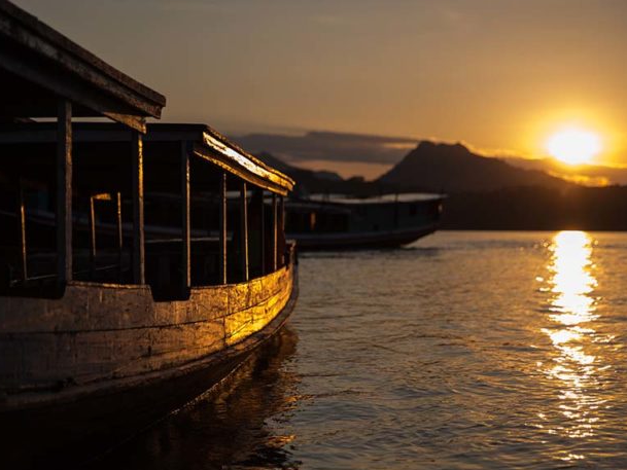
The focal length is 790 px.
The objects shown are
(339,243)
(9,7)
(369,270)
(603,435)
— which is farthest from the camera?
(339,243)

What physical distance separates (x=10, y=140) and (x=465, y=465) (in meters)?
6.02

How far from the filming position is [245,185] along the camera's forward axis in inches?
503

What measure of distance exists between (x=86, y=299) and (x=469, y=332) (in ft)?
46.7

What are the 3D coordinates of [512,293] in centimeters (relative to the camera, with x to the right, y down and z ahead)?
(824, 244, 3320)

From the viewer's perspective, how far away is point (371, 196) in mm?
69630

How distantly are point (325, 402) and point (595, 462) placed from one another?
3892mm

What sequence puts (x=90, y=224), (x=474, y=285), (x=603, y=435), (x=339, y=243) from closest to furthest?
1. (x=603, y=435)
2. (x=90, y=224)
3. (x=474, y=285)
4. (x=339, y=243)

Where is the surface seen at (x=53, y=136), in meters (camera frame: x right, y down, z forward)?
(-2.88, -1.09, 8.68)

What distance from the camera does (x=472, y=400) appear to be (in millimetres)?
11255

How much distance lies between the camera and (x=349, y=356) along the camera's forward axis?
15.4 metres

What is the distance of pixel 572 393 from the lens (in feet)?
39.5

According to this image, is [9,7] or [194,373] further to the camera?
[194,373]

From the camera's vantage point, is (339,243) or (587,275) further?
(339,243)

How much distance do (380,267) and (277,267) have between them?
98.0 ft

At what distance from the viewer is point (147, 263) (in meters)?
14.6

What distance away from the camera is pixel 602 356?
16.0 meters

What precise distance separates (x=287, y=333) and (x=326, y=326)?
1.94m

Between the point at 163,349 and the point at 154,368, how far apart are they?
31cm

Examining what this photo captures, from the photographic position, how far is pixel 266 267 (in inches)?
646

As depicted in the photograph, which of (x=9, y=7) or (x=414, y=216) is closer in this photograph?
(x=9, y=7)

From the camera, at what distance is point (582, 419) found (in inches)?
405

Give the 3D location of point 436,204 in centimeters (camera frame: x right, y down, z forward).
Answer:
(1067, -269, 6958)
